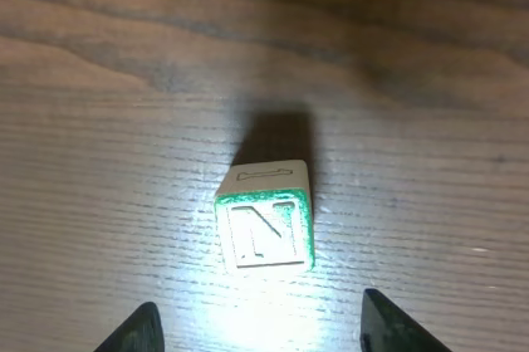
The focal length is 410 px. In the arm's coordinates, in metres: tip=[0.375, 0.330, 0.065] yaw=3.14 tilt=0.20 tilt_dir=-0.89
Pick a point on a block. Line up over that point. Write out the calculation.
Block: at (263, 205)
Where the gripper would land: (265, 255)
Gap right in the image ~ -0.001 m
Gap up in the image ~ 0.017 m
Image right, in the arm's axes = (cos(yaw), sin(yaw)) = (cos(3.14), sin(3.14)) = (-1.000, 0.002)
Image up, in the arm's axes = (-sin(yaw), cos(yaw)) = (-0.002, -1.000)
Move = gap right * image right + gap up * image up = -0.001 * (-1.000, 0.002) + 0.017 * (-0.002, -1.000) = (0.001, -0.017) m
Target = tip + move = (0.375, 0.330) + (0.001, -0.017) = (0.376, 0.313) m
Distance to move = sqrt(0.001**2 + (-0.017)**2) = 0.017 m
Lined up already (within 0.02 m)? 0.017 < 0.02, so yes
